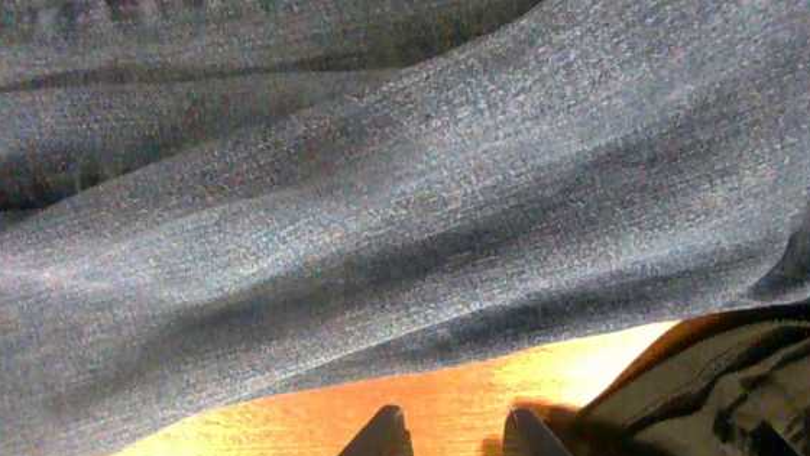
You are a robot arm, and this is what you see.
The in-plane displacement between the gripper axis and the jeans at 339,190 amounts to 37mm to the left and 30mm up.
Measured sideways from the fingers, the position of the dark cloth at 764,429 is 120mm to the right.
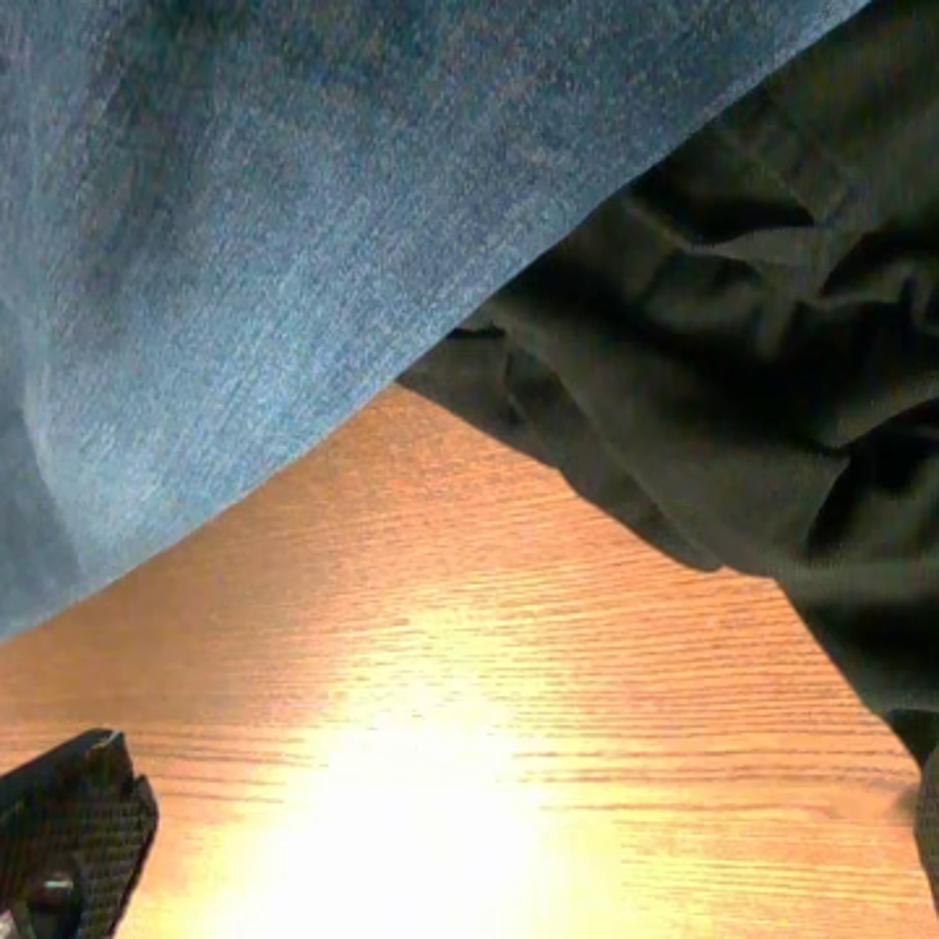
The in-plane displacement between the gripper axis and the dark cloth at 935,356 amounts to 74mm to the right and 25mm up.
